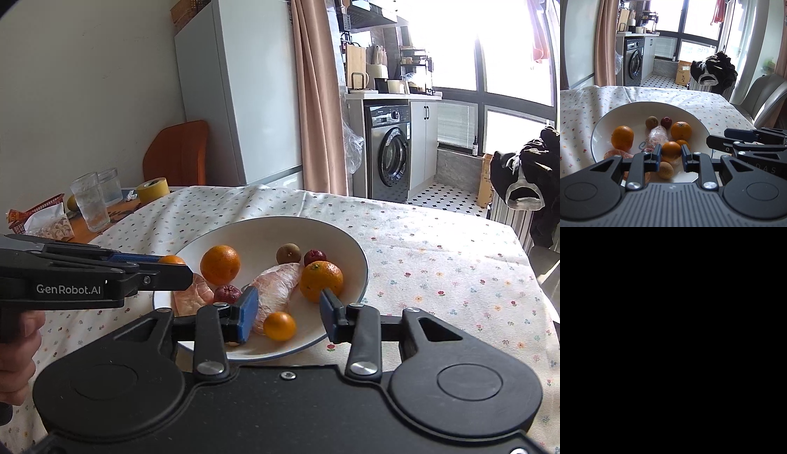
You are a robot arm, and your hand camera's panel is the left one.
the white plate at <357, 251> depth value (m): 0.25
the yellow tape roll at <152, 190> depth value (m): 0.55
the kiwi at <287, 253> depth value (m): 0.28
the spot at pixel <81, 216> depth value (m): 0.60
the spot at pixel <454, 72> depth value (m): 1.83
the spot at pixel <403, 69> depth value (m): 2.13
